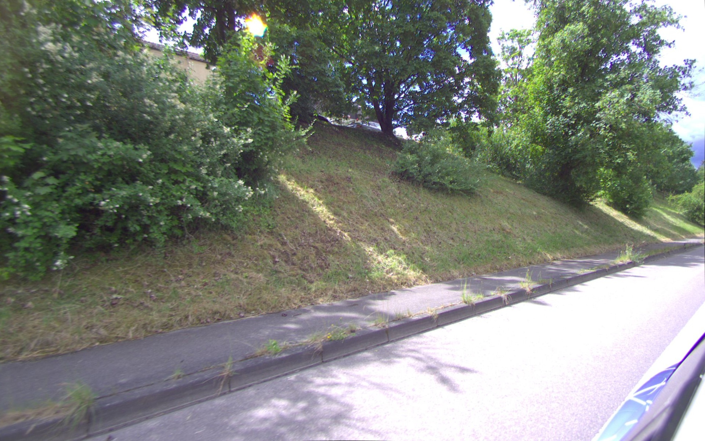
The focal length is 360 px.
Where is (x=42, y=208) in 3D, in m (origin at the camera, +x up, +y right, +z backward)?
(0.09, -3.52, -4.20)

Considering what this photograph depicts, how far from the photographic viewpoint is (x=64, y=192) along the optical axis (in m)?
4.47

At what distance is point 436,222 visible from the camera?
10653 millimetres

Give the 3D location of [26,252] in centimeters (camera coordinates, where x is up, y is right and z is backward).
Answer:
(-40, -370, -421)

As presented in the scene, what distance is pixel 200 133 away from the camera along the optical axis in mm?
7128

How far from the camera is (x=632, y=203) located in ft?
83.7

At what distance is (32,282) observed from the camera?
4.17 metres

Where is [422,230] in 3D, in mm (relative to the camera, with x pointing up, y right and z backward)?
(-364, 1961, -9617)

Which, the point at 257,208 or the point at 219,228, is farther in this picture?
the point at 257,208

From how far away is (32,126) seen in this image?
15.7 ft

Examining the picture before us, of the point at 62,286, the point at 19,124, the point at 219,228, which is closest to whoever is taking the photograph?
the point at 62,286

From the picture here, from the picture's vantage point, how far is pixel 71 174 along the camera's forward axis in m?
4.55

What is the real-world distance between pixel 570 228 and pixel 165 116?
16295 mm

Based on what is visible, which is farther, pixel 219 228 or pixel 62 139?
pixel 219 228

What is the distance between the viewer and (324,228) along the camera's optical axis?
7.85 metres

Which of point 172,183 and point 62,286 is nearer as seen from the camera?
point 62,286

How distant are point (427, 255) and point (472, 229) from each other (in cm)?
329

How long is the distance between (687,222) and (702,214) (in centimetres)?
969

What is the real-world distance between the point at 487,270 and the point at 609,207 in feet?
68.3

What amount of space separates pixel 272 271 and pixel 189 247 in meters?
1.34

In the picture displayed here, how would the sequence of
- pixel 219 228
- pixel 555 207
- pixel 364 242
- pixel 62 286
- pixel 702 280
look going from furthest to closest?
pixel 555 207 → pixel 702 280 → pixel 364 242 → pixel 219 228 → pixel 62 286

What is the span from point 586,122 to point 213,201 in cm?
2107

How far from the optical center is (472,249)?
9.74 meters
